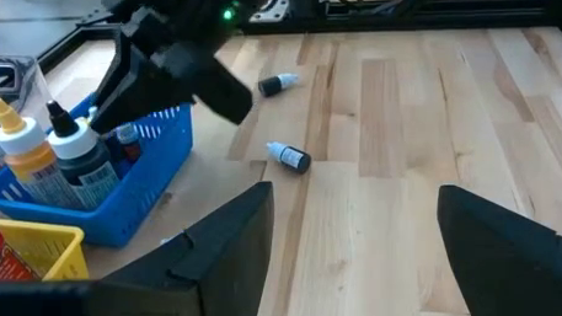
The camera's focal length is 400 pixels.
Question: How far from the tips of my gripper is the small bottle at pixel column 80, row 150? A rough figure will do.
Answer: 246 millimeters.

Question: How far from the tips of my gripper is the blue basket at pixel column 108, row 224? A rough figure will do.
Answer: 247 millimeters.

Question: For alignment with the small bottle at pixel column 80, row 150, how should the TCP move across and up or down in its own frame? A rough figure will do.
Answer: 180 millimeters to the left; 53 millimeters down.

